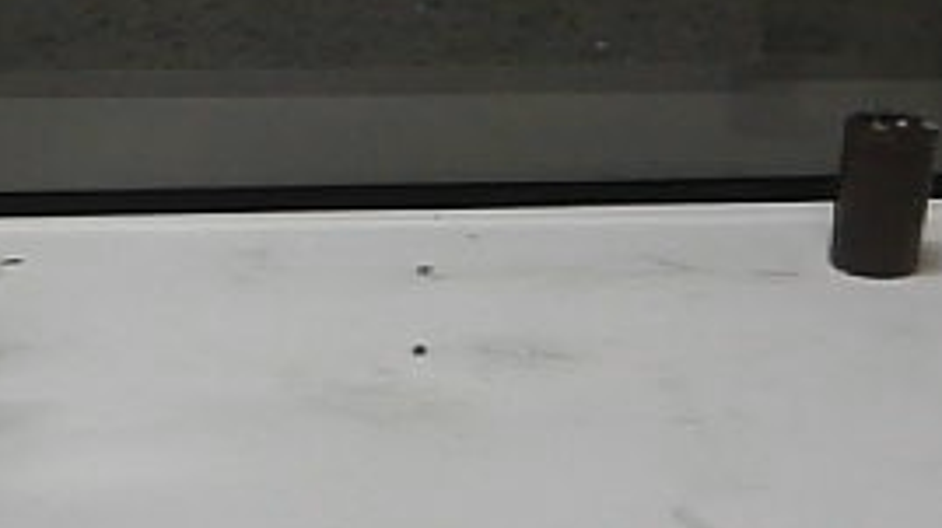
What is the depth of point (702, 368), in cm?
53.4
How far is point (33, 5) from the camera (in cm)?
61.7
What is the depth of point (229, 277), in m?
0.61
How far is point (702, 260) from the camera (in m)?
0.61
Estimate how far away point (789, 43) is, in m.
0.63
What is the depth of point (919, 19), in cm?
62.6
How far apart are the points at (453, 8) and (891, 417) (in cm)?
21.9
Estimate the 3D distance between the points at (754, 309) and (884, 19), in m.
0.13
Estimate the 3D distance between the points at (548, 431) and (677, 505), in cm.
5.3
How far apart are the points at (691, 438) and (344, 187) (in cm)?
22.0
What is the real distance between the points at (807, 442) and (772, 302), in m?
0.10
